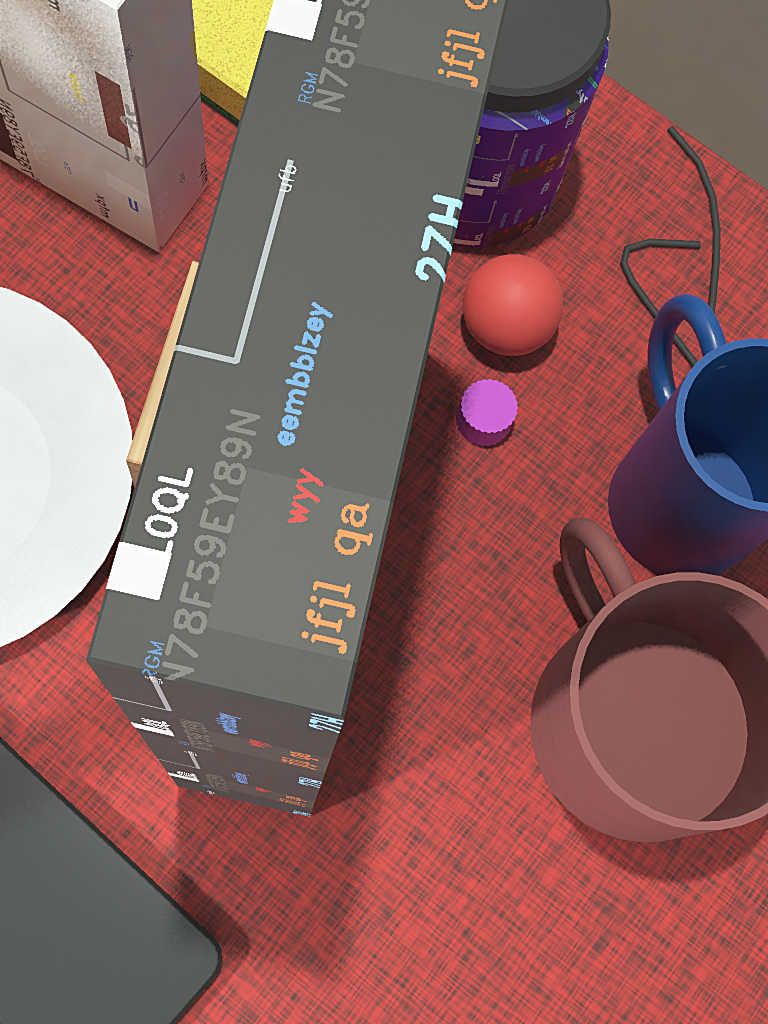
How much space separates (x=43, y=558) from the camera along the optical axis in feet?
1.882

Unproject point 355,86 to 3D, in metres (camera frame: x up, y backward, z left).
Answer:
(0.097, -0.326, 0.007)

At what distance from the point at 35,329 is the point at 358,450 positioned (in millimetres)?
329

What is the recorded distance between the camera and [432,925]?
0.556 metres

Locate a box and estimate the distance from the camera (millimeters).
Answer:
[294,394], 305 millimeters

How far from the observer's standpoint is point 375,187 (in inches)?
12.58

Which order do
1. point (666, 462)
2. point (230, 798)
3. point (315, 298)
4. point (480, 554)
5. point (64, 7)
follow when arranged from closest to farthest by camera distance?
1. point (315, 298)
2. point (64, 7)
3. point (666, 462)
4. point (230, 798)
5. point (480, 554)

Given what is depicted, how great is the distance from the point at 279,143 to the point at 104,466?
0.283 m

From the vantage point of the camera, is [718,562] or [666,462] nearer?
[666,462]

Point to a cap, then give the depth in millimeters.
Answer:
(486, 412), 597 millimeters

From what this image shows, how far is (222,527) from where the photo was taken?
29.6 centimetres

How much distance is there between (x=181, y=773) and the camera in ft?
1.637

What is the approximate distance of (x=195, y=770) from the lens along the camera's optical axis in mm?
475

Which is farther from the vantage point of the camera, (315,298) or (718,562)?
(718,562)

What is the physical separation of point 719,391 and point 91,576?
25.8 cm

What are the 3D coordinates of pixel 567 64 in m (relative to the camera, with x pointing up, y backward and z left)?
(0.164, -0.523, -0.067)

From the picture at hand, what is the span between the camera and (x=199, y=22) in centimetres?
62.2

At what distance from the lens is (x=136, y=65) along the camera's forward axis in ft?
1.622

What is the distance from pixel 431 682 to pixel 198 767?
14.5cm
